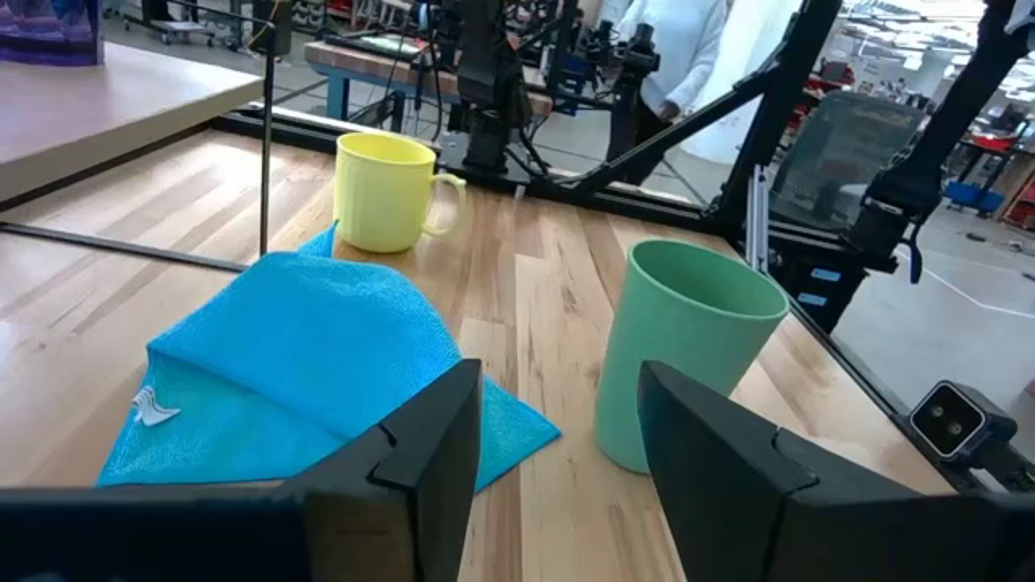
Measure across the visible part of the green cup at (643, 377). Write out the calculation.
True size ≈ 13.4 cm
Edge pixels: (599, 443), (725, 257)
Apparent size = sqrt((725 - 599)^2 + (443 - 257)^2) = 225 px
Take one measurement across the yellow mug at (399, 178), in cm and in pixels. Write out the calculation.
True size ≈ 10.9 cm
Edge pixels: (399, 136), (399, 251)
Apparent size = 251 - 136 = 115 px
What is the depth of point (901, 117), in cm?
248.1
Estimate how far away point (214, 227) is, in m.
0.454
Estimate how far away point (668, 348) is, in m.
0.257
